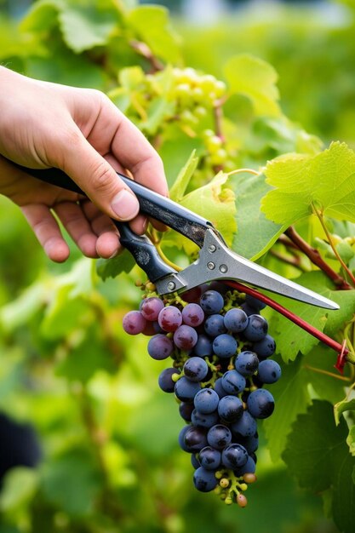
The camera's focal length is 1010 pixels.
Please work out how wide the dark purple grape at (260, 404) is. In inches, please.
It measures about 0.7in.

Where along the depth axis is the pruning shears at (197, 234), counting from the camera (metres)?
I'd say 0.629m.

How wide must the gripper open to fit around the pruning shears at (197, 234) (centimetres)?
roughly 5.1cm

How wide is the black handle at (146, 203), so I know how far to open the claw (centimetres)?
Just about 1.5cm.

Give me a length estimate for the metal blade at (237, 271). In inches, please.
That's around 4.2in.

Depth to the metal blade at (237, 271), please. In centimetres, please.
Its depth is about 60.6cm.

